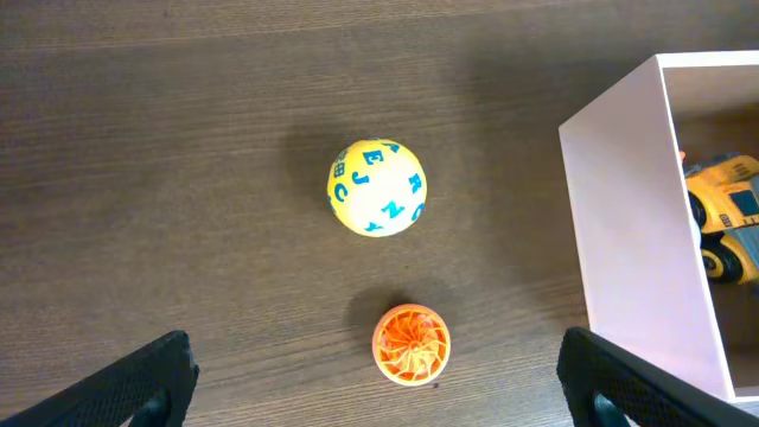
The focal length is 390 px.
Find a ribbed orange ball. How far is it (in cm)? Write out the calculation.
Position in the image: (413, 344)
Edge pixels: (411, 304), (411, 386)
Size in the image = 386 - 304 = 82 px
Physical size ≈ 5.2 cm
Distance from the camera = focal length × physical size / size in the image = 390 × 5.2 / 82 = 24.7 cm
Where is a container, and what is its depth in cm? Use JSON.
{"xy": [623, 237], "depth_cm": 24.8}
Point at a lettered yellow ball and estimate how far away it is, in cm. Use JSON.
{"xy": [376, 187], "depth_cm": 23.2}
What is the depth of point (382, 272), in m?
0.286
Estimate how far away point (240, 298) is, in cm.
27.4
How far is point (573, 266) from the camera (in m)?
0.298
